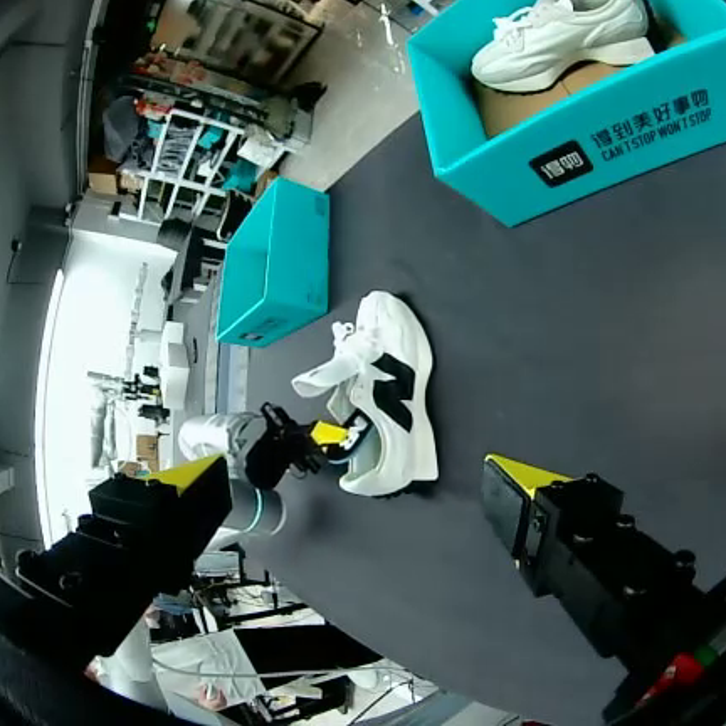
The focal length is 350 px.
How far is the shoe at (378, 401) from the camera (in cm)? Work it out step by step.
Physical size ≈ 23.5 cm
Edge pixels: (342, 323), (415, 480)
Size in pixels = √((415 − 342)² + (480 − 323)²) = 173 px
Depth = focal length × physical size ÷ size in pixels = 350 × 23.5 ÷ 173 = 47.5 cm
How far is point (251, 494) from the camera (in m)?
0.533
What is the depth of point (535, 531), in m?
0.069
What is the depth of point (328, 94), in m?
2.922
